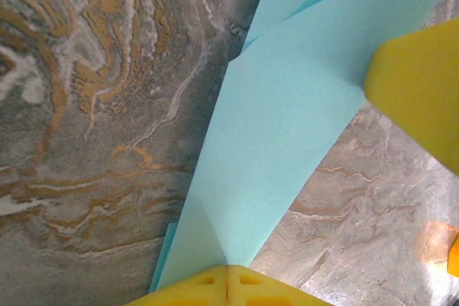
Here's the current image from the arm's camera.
the teal paper seen at (291, 94) from fingertips, gripper axes (meters)	0.018 to the right, 0.055 up, 0.014 forward
